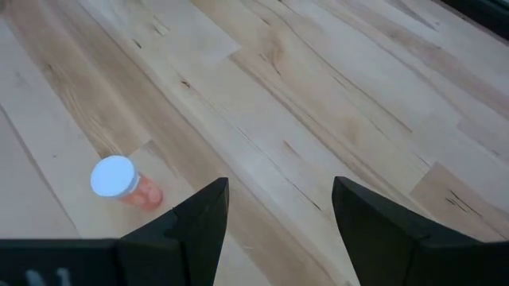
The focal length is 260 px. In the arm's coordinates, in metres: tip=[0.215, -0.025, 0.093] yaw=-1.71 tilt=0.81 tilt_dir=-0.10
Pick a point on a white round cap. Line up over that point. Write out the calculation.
White round cap: at (115, 177)
Where the gripper would land: (274, 224)
Gap right in the picture: about -0.098 m
Gap up in the picture: about 0.019 m
Picture right, in the arm's axes = (cos(yaw), sin(yaw)) = (cos(-1.71), sin(-1.71)) = (-0.139, -0.990)
Picture up, in the arm's axes = (-sin(yaw), cos(yaw)) = (0.990, -0.139)
Move = gap right * picture right + gap up * picture up = -0.098 * (-0.139, -0.990) + 0.019 * (0.990, -0.139) = (0.032, 0.094) m
Goal = tip + move = (0.215, -0.025) + (0.032, 0.094) = (0.247, 0.069) m
Length of the move = sqrt(0.032^2 + 0.094^2) = 0.099 m
Lined up already (within 0.02 m)? 0.099 >= 0.02, so no
